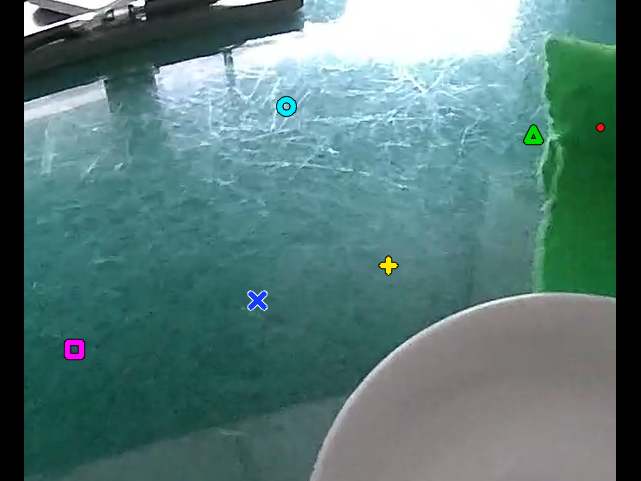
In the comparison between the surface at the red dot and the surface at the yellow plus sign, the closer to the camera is the surface at the red dot.
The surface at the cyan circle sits 28 centimeters from the camera.
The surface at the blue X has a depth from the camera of 21 centimeters.
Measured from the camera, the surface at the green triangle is 27 centimeters away.
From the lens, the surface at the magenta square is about 20 centimeters away.
